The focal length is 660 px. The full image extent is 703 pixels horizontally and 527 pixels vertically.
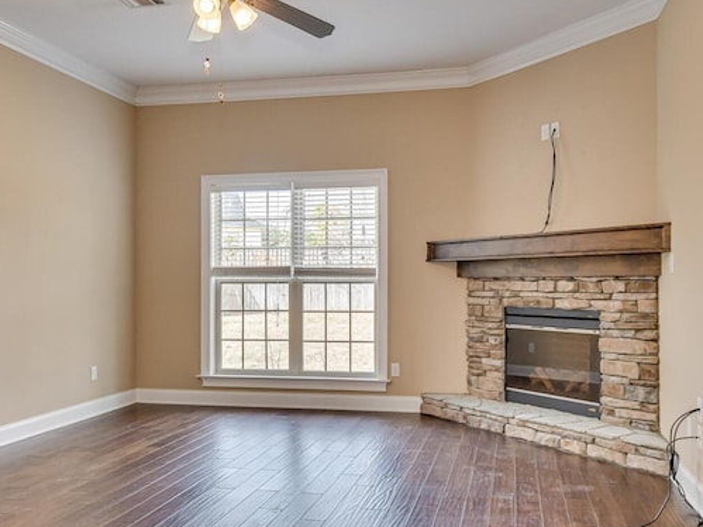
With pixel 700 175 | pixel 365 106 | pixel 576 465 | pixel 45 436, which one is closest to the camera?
pixel 700 175

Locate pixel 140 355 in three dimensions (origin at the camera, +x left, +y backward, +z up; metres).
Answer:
(2.05, -6.41, -0.90)

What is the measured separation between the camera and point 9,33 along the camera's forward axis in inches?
187

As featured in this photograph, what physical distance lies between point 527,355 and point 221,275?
289cm

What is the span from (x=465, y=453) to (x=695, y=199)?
7.07 feet

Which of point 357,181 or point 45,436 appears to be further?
point 357,181

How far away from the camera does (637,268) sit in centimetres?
439

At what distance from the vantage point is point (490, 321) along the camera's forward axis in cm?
558

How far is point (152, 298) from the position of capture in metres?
6.42

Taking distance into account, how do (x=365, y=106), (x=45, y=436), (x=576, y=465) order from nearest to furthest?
1. (x=576, y=465)
2. (x=45, y=436)
3. (x=365, y=106)

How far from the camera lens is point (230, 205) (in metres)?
6.31

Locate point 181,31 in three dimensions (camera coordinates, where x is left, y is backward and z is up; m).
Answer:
(1.28, -4.93, 1.74)

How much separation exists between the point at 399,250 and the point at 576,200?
1658 millimetres

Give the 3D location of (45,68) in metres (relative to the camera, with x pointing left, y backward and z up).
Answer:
(2.41, -5.19, 1.54)

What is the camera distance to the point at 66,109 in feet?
17.8

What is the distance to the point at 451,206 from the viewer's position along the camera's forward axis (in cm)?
587

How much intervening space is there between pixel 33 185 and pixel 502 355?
396 cm

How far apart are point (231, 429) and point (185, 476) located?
4.18 feet

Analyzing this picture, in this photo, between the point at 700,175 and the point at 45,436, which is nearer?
the point at 700,175

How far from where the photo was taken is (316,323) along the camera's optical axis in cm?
613

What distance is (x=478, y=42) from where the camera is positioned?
5.20 m

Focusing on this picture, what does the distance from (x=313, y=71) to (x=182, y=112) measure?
142 centimetres

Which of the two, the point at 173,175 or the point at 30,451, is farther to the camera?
the point at 173,175
